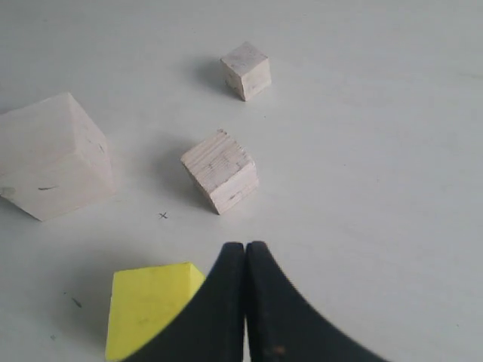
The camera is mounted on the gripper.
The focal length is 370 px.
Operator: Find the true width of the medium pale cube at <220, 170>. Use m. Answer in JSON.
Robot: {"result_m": 0.052}
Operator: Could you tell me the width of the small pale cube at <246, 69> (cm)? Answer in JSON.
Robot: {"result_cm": 5.7}
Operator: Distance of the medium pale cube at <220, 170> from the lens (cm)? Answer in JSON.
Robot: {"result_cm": 32.4}
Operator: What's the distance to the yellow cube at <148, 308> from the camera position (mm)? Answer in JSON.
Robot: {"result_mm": 265}
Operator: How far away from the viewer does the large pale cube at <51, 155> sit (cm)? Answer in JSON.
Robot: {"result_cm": 32.6}
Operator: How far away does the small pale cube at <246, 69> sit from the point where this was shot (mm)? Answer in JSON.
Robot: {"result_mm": 394}
